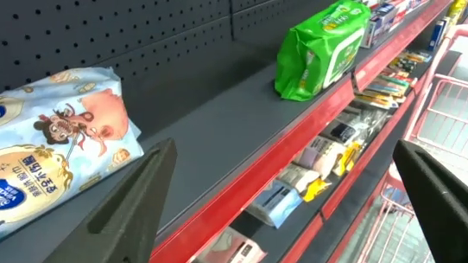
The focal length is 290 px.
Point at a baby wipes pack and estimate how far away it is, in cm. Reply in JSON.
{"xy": [49, 156], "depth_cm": 27.8}
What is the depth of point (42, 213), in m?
0.303
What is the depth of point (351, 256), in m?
1.246
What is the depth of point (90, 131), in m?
0.300
